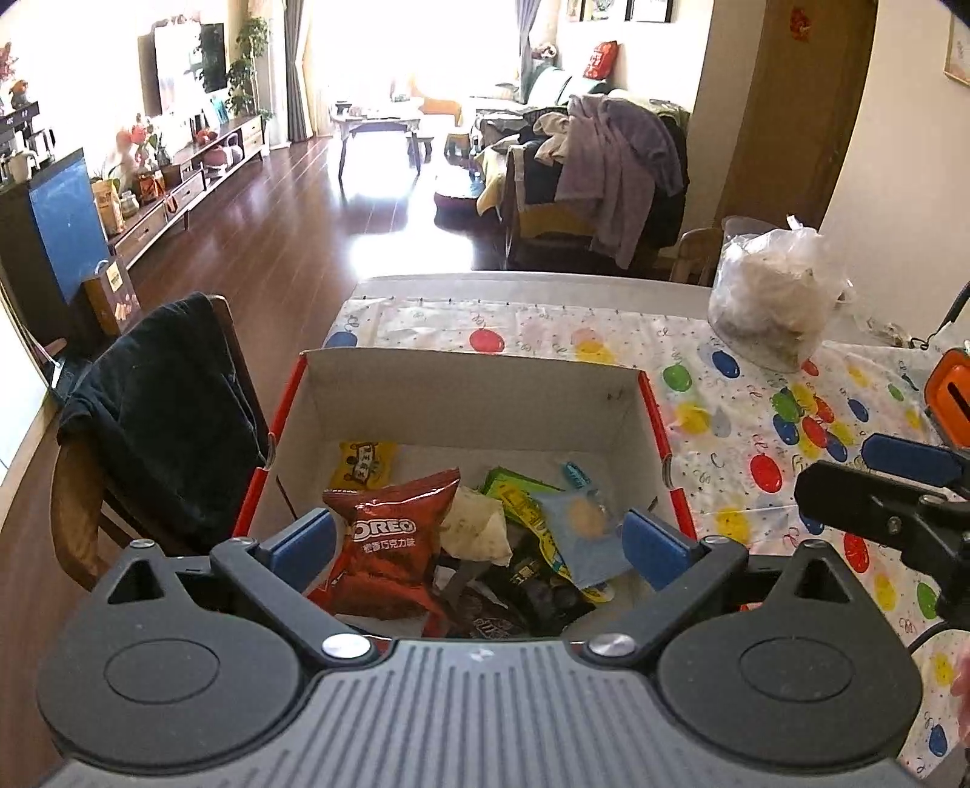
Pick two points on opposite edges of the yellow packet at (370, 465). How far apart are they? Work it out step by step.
Actual size: about 4.5 cm
Edges: (338, 465), (390, 466)
Size in pixels = sqrt((390 - 338)^2 + (466 - 465)^2) = 52 px
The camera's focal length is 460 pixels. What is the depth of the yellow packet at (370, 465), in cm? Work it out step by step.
Distance from the camera = focal length * actual size / size in pixels = 460 * 4.5 / 52 = 39.8 cm
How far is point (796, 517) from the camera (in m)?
0.38
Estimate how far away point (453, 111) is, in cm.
367.2
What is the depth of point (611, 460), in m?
0.41
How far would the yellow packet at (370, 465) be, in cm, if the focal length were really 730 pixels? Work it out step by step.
Distance from the camera = focal length * actual size / size in pixels = 730 * 4.5 / 52 = 63.2 cm
